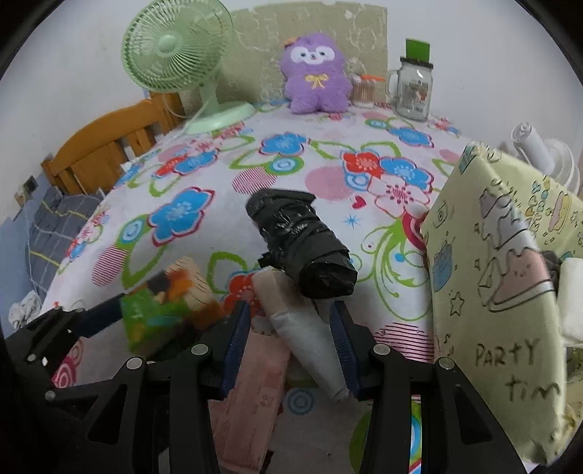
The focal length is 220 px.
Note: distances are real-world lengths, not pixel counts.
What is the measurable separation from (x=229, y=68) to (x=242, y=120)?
0.20 m

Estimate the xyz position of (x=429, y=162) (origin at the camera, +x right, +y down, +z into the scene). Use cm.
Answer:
(19.5, -12.2, 25.2)

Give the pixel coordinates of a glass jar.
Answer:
(411, 89)

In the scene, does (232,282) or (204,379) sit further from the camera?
(232,282)

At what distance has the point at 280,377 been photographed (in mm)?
115

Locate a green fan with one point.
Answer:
[175, 47]

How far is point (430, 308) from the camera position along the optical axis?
134 millimetres

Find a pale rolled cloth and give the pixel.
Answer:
[310, 328]

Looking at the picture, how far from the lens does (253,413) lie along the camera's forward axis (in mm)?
99

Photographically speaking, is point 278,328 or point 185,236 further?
point 185,236

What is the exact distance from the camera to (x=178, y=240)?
201 mm

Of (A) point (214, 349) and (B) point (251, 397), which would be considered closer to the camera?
(A) point (214, 349)

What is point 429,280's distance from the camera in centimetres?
14.7

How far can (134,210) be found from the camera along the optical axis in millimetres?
248

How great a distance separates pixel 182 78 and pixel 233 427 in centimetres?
47.1

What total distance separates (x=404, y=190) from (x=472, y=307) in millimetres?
169

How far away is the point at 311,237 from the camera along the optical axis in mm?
144

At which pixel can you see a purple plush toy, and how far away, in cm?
(315,74), 33.7 cm

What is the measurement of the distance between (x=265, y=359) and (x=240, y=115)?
458 millimetres

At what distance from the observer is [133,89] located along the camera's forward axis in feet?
1.39

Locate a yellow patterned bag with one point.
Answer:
(491, 274)

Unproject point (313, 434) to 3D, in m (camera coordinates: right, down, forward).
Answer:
(0.014, 0.105, 0.095)
